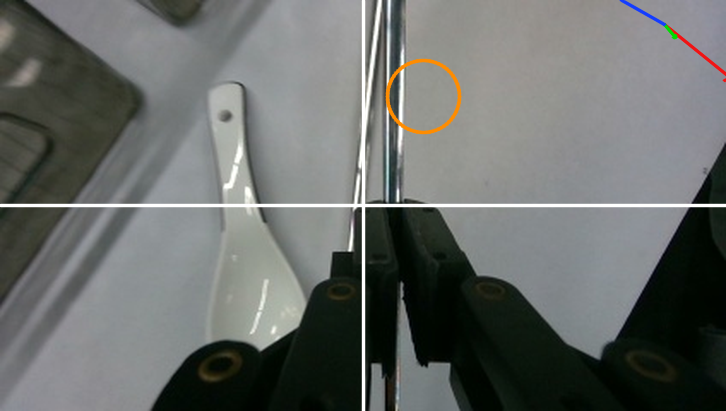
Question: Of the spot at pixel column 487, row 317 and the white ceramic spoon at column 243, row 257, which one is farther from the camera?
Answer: The white ceramic spoon at column 243, row 257 is the more distant one.

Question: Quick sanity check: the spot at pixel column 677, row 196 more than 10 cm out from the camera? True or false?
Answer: True.

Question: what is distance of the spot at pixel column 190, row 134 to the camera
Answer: About 17 cm.

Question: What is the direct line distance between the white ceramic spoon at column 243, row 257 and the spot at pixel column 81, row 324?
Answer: Estimated: 8 cm.

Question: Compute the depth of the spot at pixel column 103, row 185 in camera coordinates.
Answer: Estimated at 17 cm.

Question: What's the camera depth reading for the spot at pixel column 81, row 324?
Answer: I'd say 17 cm.

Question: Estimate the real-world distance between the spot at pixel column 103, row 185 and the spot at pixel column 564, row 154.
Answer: My estimate is 22 cm.

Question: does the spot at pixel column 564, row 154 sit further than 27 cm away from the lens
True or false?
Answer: False.

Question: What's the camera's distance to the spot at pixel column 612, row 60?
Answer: The depth is 18 cm.

